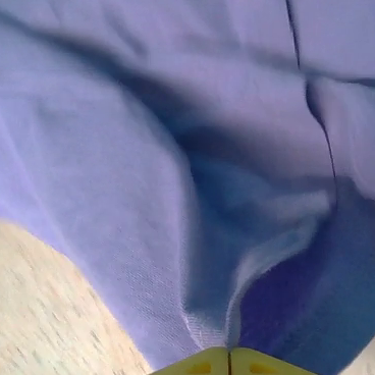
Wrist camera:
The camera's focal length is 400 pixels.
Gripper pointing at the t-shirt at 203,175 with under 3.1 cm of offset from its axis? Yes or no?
yes
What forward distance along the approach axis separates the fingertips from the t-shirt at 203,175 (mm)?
127 mm
